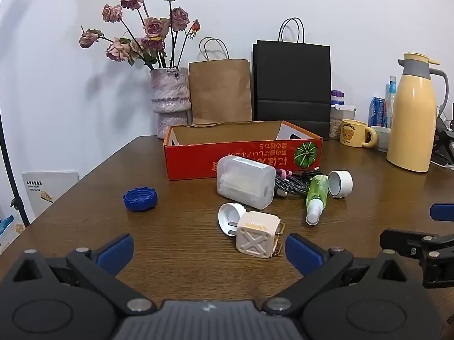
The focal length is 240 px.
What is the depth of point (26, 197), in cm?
109.7
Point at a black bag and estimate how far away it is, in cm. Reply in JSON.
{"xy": [291, 73], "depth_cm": 69.6}
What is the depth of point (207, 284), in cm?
22.4
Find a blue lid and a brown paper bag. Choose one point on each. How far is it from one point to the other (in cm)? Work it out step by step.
Blue lid: pixel (139, 199), depth ≈ 36.1 cm
Brown paper bag: pixel (219, 83), depth ≈ 77.4 cm
Offset in the image plane ≈ 38.1 cm
Depth offset = 77.4 - 36.1 = 41.3 cm
Total distance = √(offset in the image plane² + depth offset²) = √(38.1² + 41.3²) = 56.2 cm
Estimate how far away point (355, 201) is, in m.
0.363
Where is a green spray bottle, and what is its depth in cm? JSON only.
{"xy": [318, 188], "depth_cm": 34.2}
